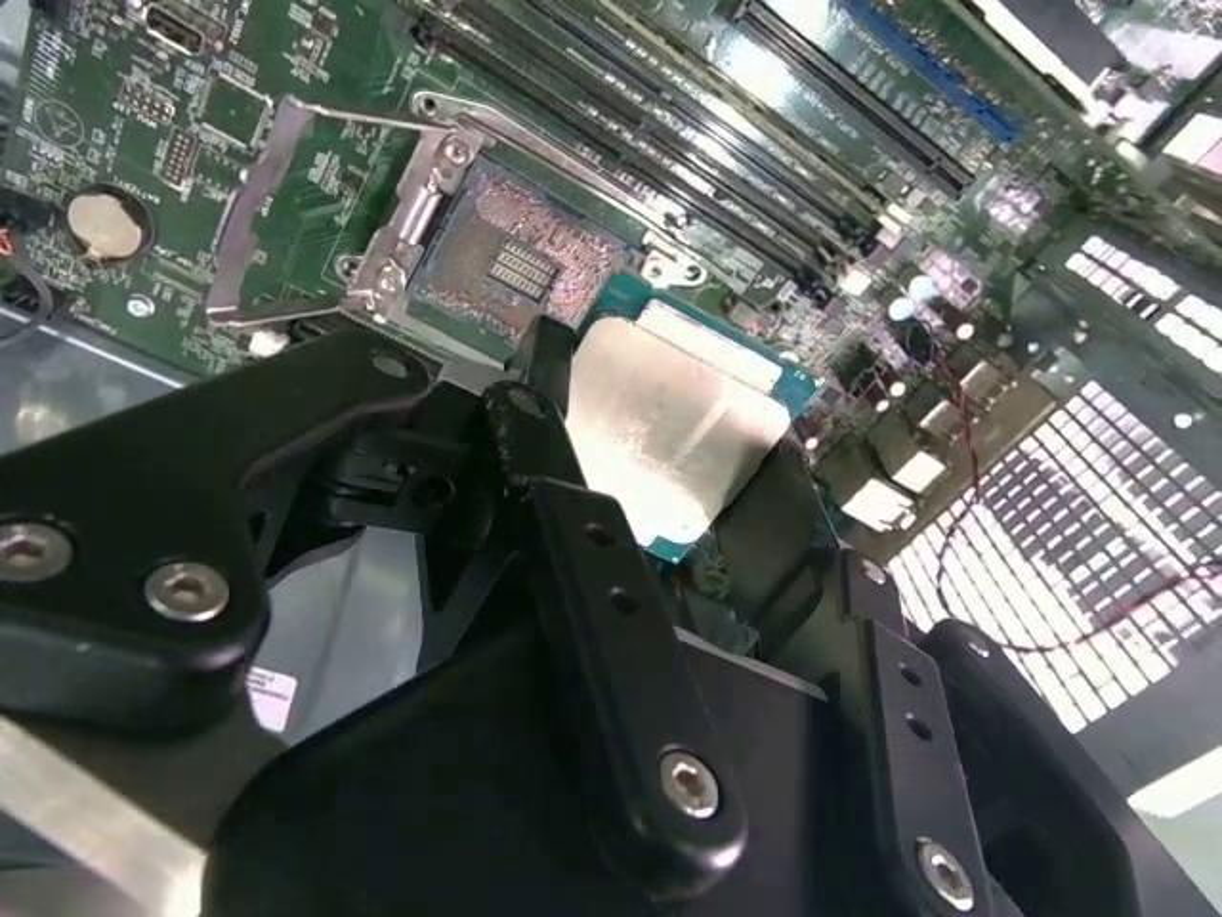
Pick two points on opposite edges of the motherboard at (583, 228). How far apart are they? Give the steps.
True size: about 33.2 cm
Opposite edges: (48, 228), (1207, 228)
Size in the image = 1207 - 48 = 1159 px
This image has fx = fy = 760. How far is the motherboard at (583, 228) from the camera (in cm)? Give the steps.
Distance from the camera = focal length * true size / size in the image = 760 * 33.2 / 1159 = 21.8 cm
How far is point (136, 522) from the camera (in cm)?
6.4
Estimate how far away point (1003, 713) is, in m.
0.100
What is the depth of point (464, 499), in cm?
10.4
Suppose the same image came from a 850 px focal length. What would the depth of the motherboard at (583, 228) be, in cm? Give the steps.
Distance from the camera = focal length * true size / size in the image = 850 * 33.2 / 1159 = 24.3 cm
